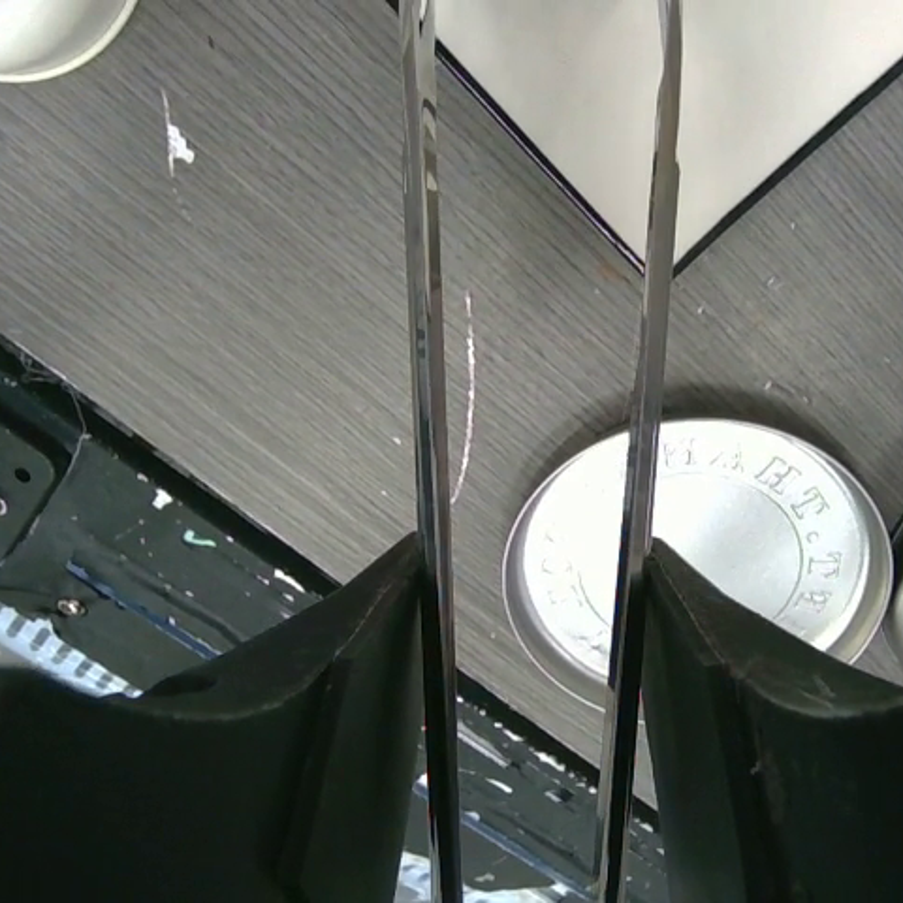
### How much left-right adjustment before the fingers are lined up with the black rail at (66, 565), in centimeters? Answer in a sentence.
Measured left/right from the fingertips, the black rail at (66, 565) sits 19.3 centimeters to the left.

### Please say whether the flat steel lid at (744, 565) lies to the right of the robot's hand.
Yes.

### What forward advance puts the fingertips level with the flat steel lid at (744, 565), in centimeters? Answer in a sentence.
Along where the gripper points, the separation between its tips and the flat steel lid at (744, 565) is 6.3 centimeters.

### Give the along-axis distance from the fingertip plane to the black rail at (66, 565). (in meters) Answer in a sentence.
Counting only the direction the gripper points, the black rail at (66, 565) is ahead of the jaw tips by 0.077 meters.

